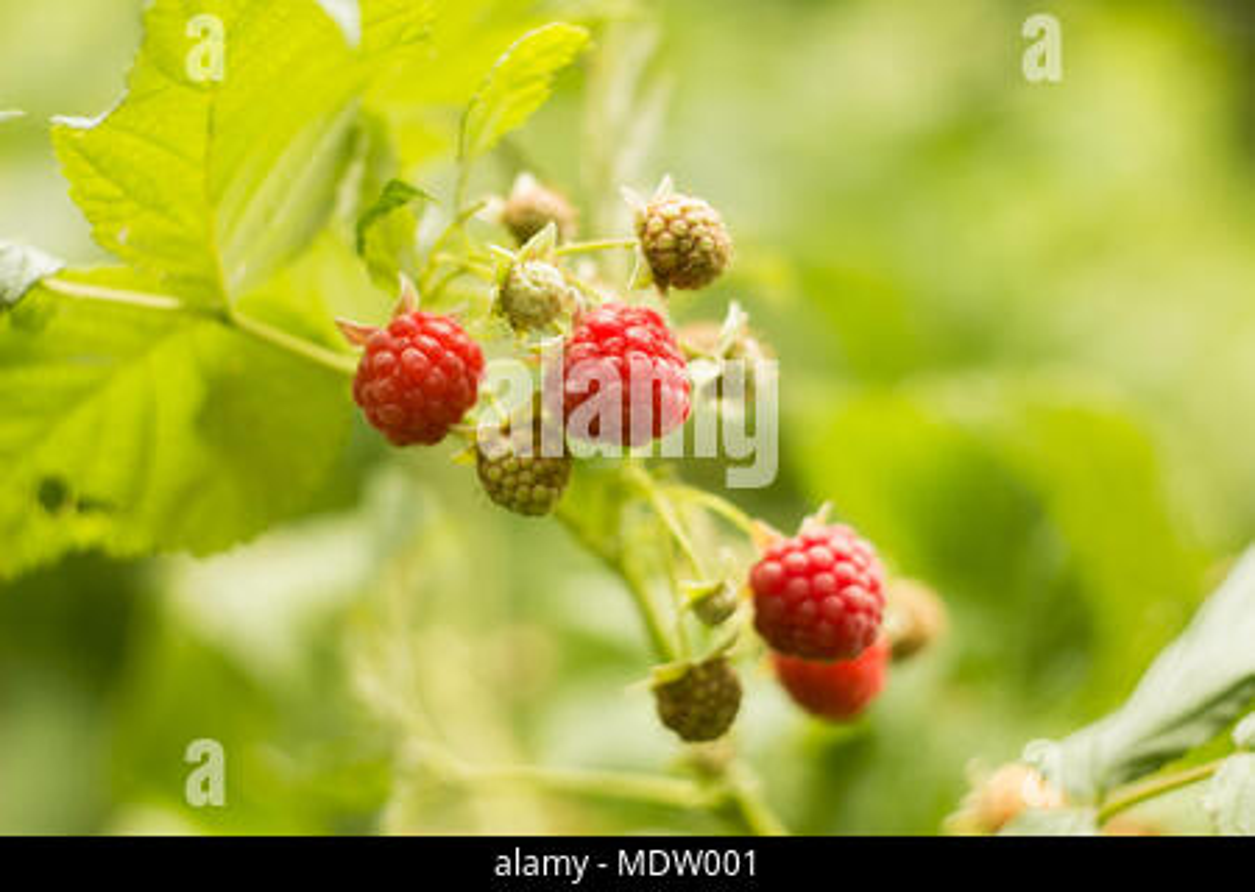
Q: Please tell me the depth of the raspberry @ (x=623, y=377) as seen from the camera. Report lengths in centimeters.
A: 32.3 centimeters
Q: Please work out how wide the raspberry @ (x=623, y=377) is. Report lengths in centimeters.
A: 1.9 centimeters
Q: Tell me the width of the unripe green raspberry @ (x=522, y=475) in the real world. Report lengths in centimeters.
A: 1.3 centimeters
Q: From where this photo was taken, how far away is the sunlit leaf @ (x=520, y=85) (centimeters)?
A: 33.6 centimeters
